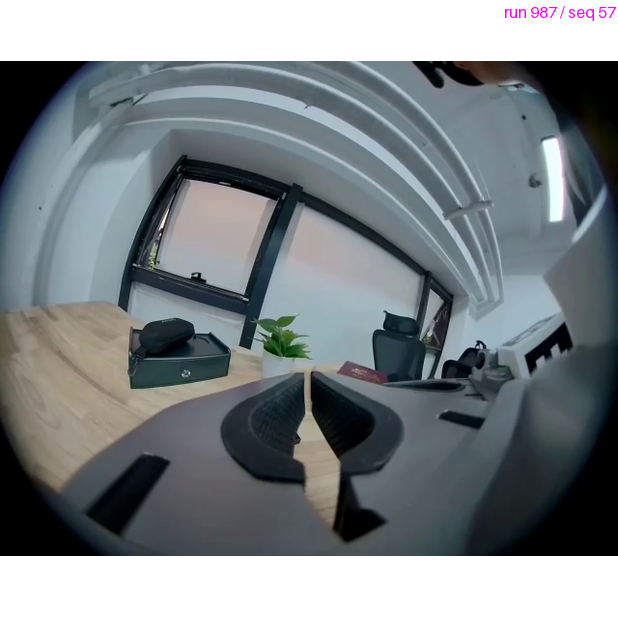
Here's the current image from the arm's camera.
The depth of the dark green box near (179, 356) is 24.3 centimetres.
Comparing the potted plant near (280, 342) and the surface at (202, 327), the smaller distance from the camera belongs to the potted plant near (280, 342).
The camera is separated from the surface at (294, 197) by 85.2 centimetres.
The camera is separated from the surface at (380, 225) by 103.7 centimetres.
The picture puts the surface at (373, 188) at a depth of 76.5 centimetres.
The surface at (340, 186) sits 77.0 centimetres from the camera.
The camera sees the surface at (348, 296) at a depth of 114.1 centimetres.
